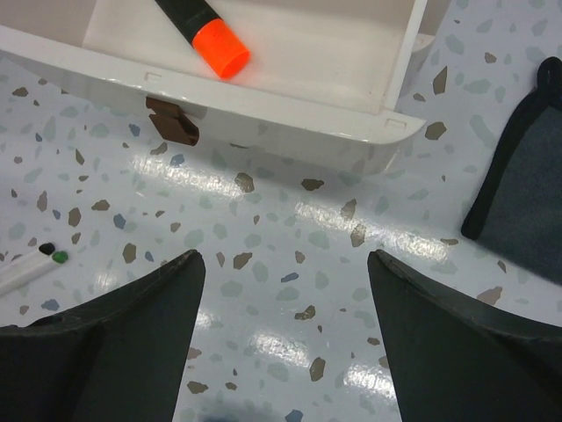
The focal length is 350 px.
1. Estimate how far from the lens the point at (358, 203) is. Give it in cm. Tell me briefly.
Depth: 30.3 centimeters.
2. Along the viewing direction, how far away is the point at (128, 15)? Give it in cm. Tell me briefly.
The depth is 25.4 centimeters.
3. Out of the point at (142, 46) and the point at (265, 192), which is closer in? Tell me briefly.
The point at (142, 46), by the look of it.
